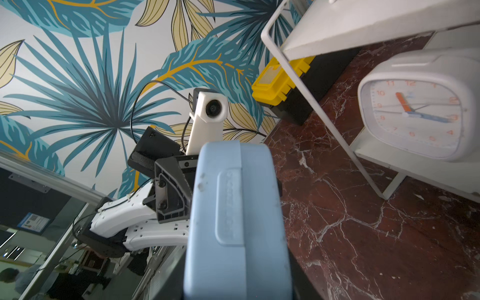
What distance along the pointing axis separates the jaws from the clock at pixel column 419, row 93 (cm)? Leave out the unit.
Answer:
9.6
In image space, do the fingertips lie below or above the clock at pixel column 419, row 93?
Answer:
below
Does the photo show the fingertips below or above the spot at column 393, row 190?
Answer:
below
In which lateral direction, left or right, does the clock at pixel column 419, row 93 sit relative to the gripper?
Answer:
right
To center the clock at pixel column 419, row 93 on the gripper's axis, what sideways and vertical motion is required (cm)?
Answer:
right 16.5, then up 6.1
